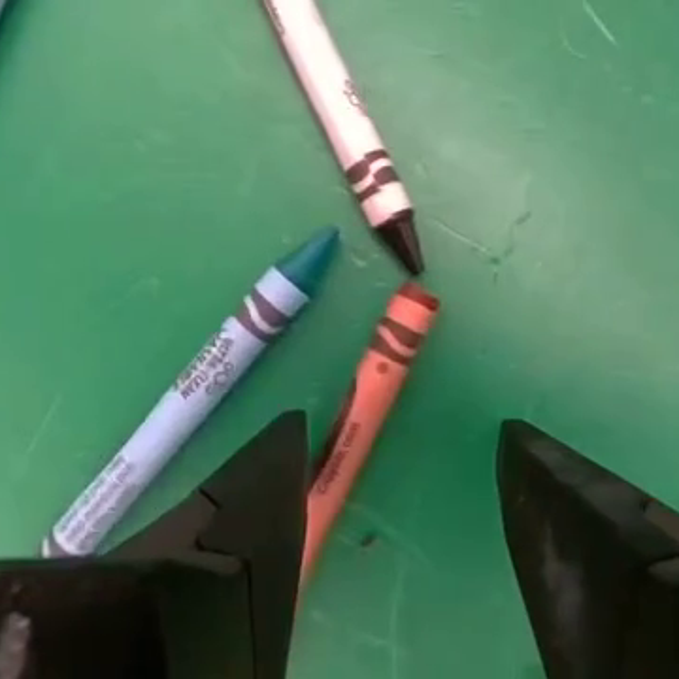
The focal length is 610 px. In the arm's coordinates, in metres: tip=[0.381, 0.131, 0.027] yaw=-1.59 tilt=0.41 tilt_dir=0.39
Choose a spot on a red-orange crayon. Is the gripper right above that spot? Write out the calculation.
Red-orange crayon: at (378, 380)
Going straight down, the gripper lands at: (411, 436)
Error right in the picture ≈ -0.005 m
Error up in the picture ≈ 0.011 m
Picture right, in the arm's axes = (cos(yaw), sin(yaw)) = (cos(-1.59), sin(-1.59)) = (-0.019, -1.000)
Picture up, in the arm's axes = (-sin(yaw), cos(yaw)) = (1.000, -0.019)
Move = error right × picture right + error up × picture up = -0.005 × (-0.019, -1.000) + 0.011 × (1.000, -0.019) = (0.011, 0.005) m
Target = tip + move = (0.381, 0.131) + (0.011, 0.005) = (0.392, 0.136) m
Distance to move = √(0.011² + 0.005²) = 0.012 m
Lined up (within 0.02 m)? 0.012 < 0.02, so yes
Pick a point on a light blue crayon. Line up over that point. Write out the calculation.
Light blue crayon: at (200, 385)
Going straight down, the gripper lands at: (411, 436)
Error right in the picture ≈ -0.038 m
Error up in the picture ≈ 0.010 m
Picture right, in the arm's axes = (cos(yaw), sin(yaw)) = (cos(-1.59), sin(-1.59)) = (-0.019, -1.000)
Picture up, in the arm's axes = (-sin(yaw), cos(yaw)) = (1.000, -0.019)
Move = error right × picture right + error up × picture up = -0.038 × (-0.019, -1.000) + 0.010 × (1.000, -0.019) = (0.011, 0.038) m
Target = tip + move = (0.381, 0.131) + (0.011, 0.038) = (0.392, 0.169) m
Distance to move = √(0.011² + 0.038²) = 0.040 m
Already lined up (within 0.02 m)? 0.040 ≥ 0.02, so no
